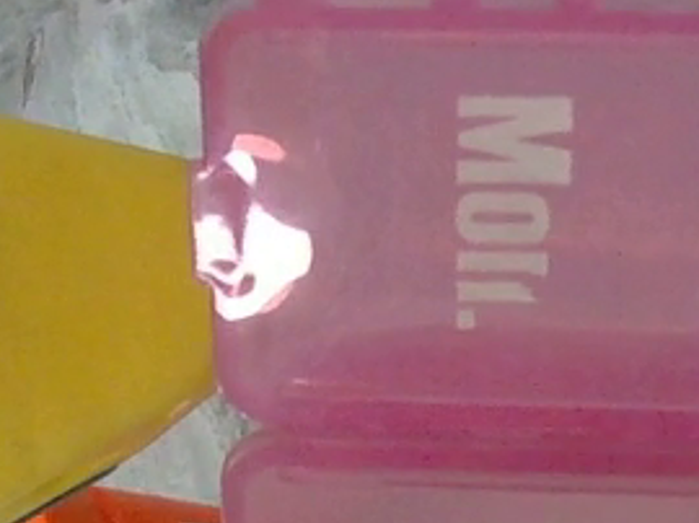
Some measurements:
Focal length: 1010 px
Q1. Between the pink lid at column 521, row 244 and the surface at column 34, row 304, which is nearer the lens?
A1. The pink lid at column 521, row 244.

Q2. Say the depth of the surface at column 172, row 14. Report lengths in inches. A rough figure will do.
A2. 20 in.

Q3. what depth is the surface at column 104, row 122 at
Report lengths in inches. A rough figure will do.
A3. 20 in.

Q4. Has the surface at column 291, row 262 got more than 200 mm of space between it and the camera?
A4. No.

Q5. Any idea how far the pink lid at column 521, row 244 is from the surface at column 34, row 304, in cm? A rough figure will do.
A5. 4 cm.

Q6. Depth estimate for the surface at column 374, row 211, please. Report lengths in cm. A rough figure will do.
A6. 7 cm.

